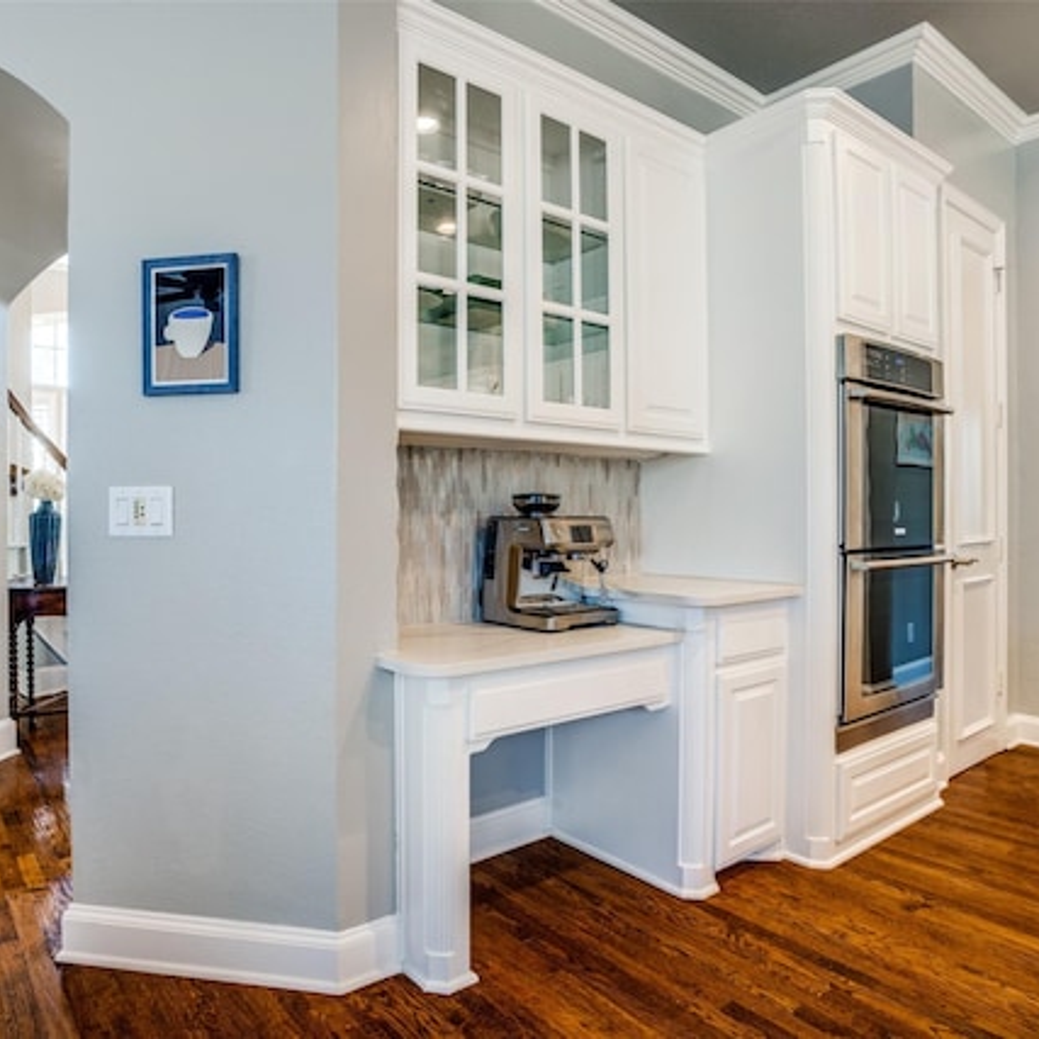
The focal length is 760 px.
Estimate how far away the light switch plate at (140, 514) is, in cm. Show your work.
Edge pixels: (108, 511), (173, 511)
Actual span ≈ 15.5 cm
Span in pixels = 173 - 108 = 65 px
Distance = focal length * actual span / span in pixels = 760 * 15.5 / 65 = 181.2 cm
